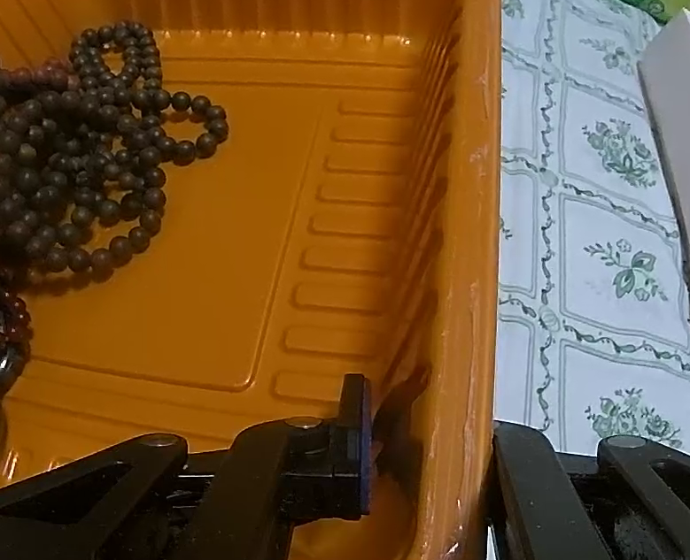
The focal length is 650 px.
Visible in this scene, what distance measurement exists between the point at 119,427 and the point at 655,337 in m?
0.246

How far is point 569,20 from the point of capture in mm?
404

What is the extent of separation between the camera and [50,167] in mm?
206

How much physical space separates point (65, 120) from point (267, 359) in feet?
0.360

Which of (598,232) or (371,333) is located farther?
(598,232)

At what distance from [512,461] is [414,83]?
0.639 feet

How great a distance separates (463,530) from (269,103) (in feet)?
0.658

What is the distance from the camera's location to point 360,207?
0.222m

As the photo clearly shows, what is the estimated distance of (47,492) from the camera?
75 millimetres

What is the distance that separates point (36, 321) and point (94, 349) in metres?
0.025

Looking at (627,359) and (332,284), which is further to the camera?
(627,359)

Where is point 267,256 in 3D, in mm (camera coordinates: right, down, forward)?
(-25, -7, 213)

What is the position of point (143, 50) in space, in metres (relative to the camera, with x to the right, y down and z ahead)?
(-0.089, -0.098, 0.267)

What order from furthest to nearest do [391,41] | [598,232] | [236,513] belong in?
1. [598,232]
2. [391,41]
3. [236,513]

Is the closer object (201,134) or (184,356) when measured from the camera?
(184,356)

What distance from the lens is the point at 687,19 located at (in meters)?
0.369

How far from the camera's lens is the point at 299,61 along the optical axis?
266 millimetres

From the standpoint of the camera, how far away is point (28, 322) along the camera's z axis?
0.196 meters

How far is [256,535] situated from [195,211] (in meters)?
0.169

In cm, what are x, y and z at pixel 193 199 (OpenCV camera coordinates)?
(-5.3, -2.8, 22.8)

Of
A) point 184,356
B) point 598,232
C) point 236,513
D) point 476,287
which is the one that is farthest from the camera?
point 598,232

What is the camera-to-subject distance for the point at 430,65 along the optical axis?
0.829ft

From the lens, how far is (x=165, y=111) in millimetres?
249
